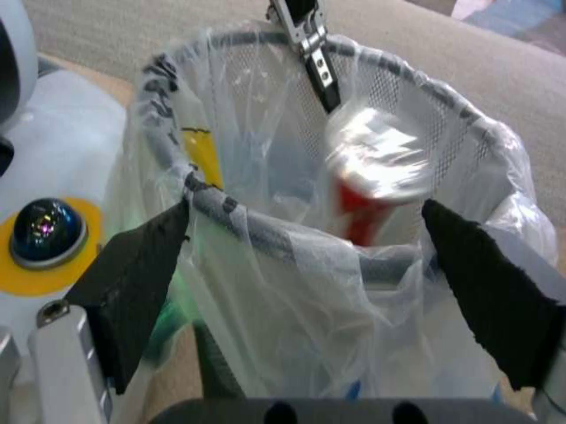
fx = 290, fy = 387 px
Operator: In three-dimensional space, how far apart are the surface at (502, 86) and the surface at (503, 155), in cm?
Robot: 164.3 cm
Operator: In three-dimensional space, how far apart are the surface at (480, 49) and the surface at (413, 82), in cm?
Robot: 197.1 cm
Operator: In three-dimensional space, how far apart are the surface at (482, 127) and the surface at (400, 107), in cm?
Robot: 7.3 cm
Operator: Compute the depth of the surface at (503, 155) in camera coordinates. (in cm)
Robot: 18.8 cm
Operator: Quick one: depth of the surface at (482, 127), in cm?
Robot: 20.9 cm
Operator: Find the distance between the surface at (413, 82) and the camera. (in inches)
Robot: 10.1 in
